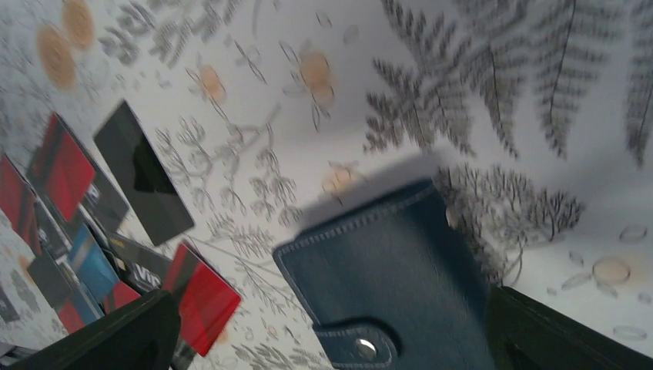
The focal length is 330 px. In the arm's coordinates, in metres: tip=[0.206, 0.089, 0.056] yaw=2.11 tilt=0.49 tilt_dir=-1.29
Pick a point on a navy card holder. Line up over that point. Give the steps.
Navy card holder: at (380, 267)
Spot straight below the gripper: (372, 258)
Error right in the image ~ 0.003 m
Error up in the image ~ -0.003 m
Image right, in the arm's axes = (cos(yaw), sin(yaw)) = (cos(2.11), sin(2.11)) = (-0.513, 0.858)
Image up, in the arm's axes = (-sin(yaw), cos(yaw)) = (-0.858, -0.513)
Move = error right * image right + error up * image up = 0.003 * (-0.513, 0.858) + (-0.003) * (-0.858, -0.513) = (0.001, 0.004) m
Target = tip + move = (0.206, 0.089) + (0.001, 0.004) = (0.207, 0.093) m
Length of the move = sqrt(0.001**2 + 0.004**2) = 0.004 m
Already lined up (within 0.02 m)? 0.004 < 0.02, so yes
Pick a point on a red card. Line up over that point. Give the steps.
Red card: at (207, 298)
Spot straight below the gripper: (372, 258)
Error right in the image ~ -0.120 m
Error up in the image ~ -0.072 m
Image right, in the arm's axes = (cos(yaw), sin(yaw)) = (cos(2.11), sin(2.11)) = (-0.513, 0.858)
Image up, in the arm's axes = (-sin(yaw), cos(yaw)) = (-0.858, -0.513)
Move = error right * image right + error up * image up = -0.120 * (-0.513, 0.858) + (-0.072) * (-0.858, -0.513) = (0.123, -0.066) m
Target = tip + move = (0.206, 0.089) + (0.123, -0.066) = (0.329, 0.023) m
Length of the move = sqrt(0.123**2 + (-0.066)**2) = 0.140 m
Already lined up (within 0.02 m)? 0.140 >= 0.02, so no
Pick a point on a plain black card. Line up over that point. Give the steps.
Plain black card: at (121, 140)
Spot straight below the gripper: (372, 258)
Error right in the image ~ -0.174 m
Error up in the image ~ 0.028 m
Image right, in the arm's axes = (cos(yaw), sin(yaw)) = (cos(2.11), sin(2.11)) = (-0.513, 0.858)
Image up, in the arm's axes = (-sin(yaw), cos(yaw)) = (-0.858, -0.513)
Move = error right * image right + error up * image up = -0.174 * (-0.513, 0.858) + 0.028 * (-0.858, -0.513) = (0.065, -0.164) m
Target = tip + move = (0.206, 0.089) + (0.065, -0.164) = (0.271, -0.075) m
Length of the move = sqrt(0.065**2 + (-0.164)**2) = 0.176 m
Already lined up (within 0.02 m)? 0.176 >= 0.02, so no
